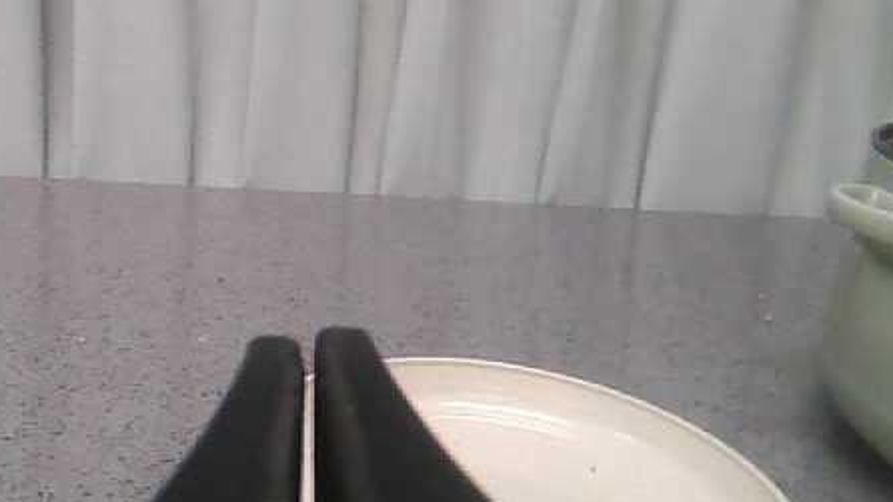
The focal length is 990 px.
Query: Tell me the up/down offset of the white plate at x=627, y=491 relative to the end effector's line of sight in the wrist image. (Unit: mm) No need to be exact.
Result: down: 186 mm
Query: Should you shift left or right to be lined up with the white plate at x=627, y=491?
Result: right
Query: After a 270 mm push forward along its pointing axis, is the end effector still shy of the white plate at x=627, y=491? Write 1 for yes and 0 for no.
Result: 0
